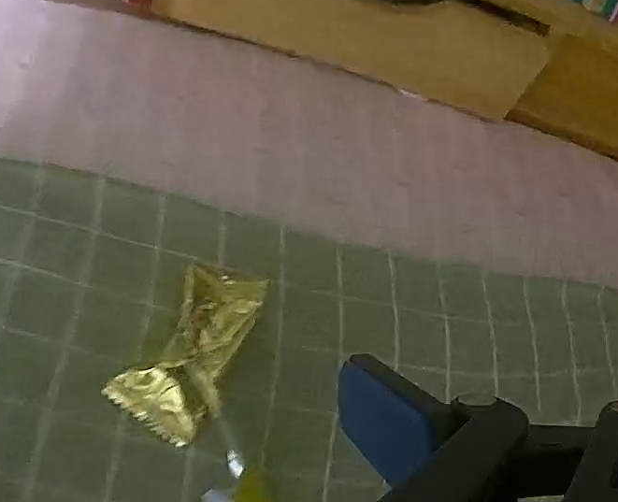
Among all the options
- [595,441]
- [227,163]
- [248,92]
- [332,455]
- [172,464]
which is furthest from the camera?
[248,92]

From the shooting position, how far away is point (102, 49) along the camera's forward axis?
1.211 ft

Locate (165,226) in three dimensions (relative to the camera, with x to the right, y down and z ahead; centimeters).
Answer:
(-6.7, -1.1, 32.1)

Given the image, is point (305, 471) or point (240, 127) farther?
point (240, 127)

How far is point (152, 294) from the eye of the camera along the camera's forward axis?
30.0cm

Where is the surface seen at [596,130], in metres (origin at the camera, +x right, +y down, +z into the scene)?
(0.222, -0.085, 0.493)

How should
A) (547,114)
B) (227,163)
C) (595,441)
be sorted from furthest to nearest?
(547,114)
(227,163)
(595,441)

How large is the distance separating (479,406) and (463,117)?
37.0 cm

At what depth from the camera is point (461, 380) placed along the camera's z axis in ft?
1.117

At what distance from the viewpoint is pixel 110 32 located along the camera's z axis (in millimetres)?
379

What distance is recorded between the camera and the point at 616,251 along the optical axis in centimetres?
44.3

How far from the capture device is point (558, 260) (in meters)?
0.414

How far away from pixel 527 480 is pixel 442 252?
0.295 metres

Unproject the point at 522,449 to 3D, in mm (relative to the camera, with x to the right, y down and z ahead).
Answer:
(31, 27, 92)

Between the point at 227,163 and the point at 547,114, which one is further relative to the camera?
the point at 547,114

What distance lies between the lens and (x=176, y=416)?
0.892ft

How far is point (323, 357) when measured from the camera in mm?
317

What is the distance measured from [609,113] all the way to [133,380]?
1.289 ft

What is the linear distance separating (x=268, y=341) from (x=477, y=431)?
221 mm

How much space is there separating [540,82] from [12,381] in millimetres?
381

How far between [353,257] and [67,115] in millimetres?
163

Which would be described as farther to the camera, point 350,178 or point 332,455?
point 350,178

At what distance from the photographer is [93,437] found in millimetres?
258
